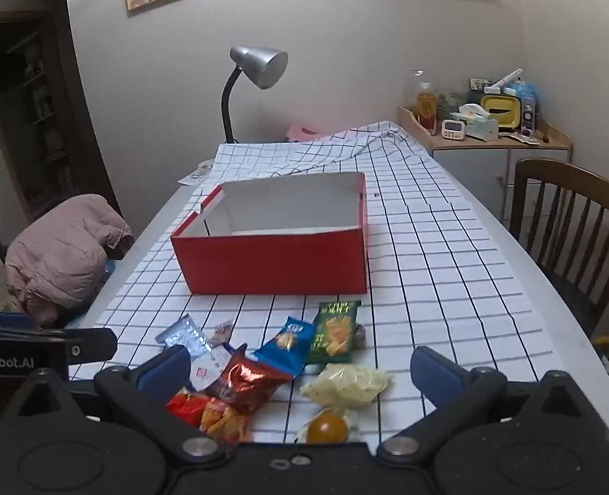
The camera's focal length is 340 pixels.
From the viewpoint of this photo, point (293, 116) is 1.240 metres away.
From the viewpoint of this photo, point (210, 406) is 0.246 metres away.
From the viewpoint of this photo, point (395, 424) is 0.296 metres away.
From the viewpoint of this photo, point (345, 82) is 1.168 metres away.
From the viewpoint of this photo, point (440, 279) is 0.477 metres away.
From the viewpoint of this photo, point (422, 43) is 1.074 metres away.
